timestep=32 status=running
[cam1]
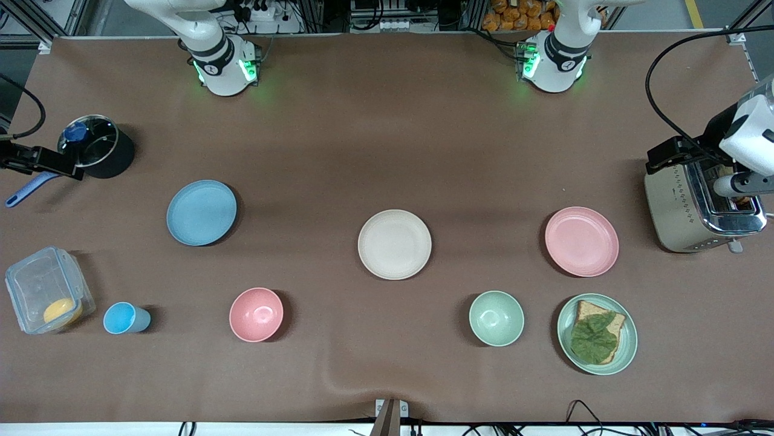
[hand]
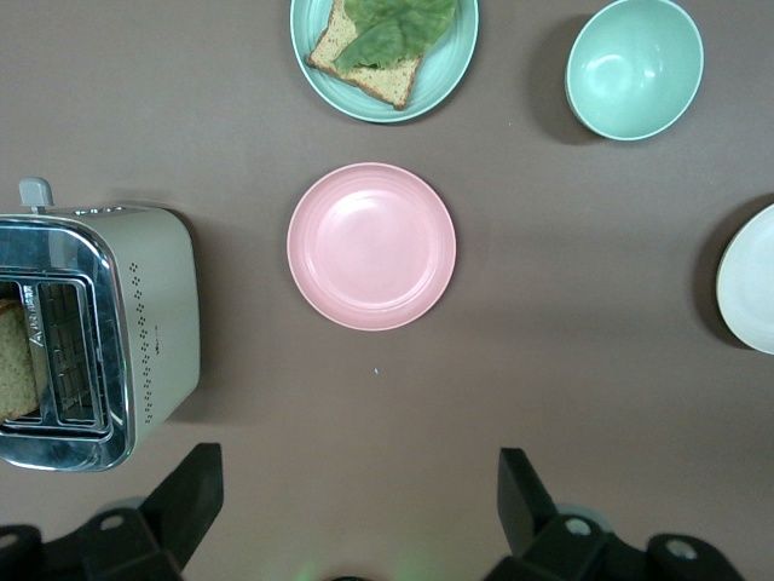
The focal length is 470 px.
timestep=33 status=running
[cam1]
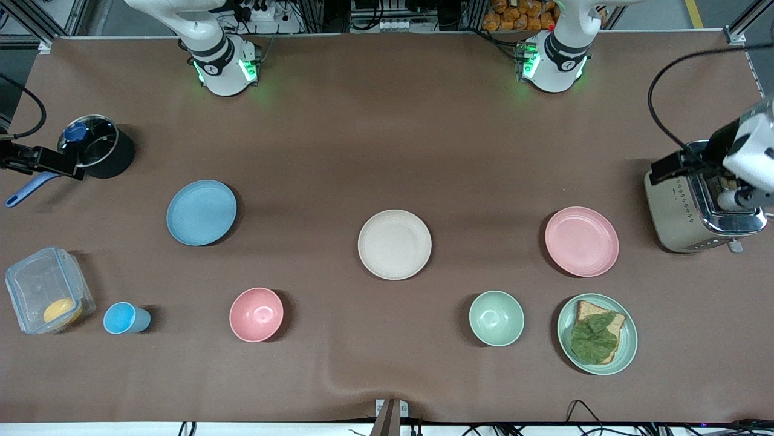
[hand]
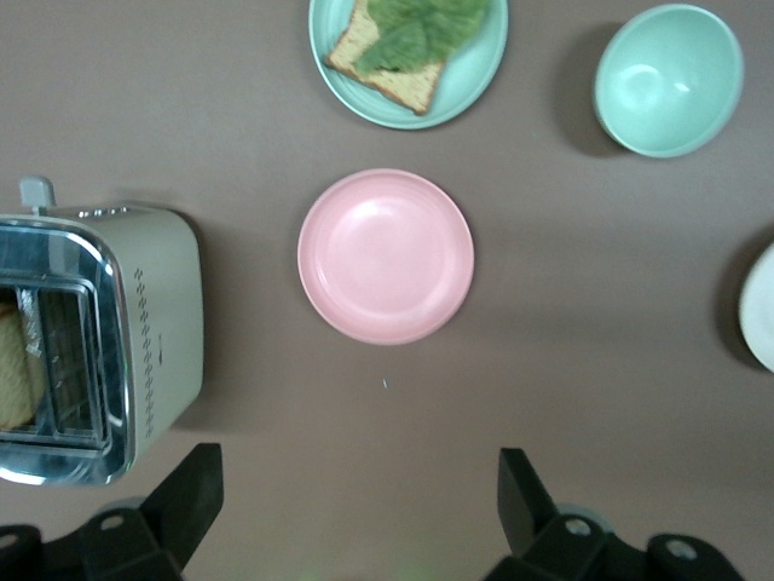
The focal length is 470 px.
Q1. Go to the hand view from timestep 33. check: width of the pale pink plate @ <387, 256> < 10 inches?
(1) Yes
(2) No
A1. 1

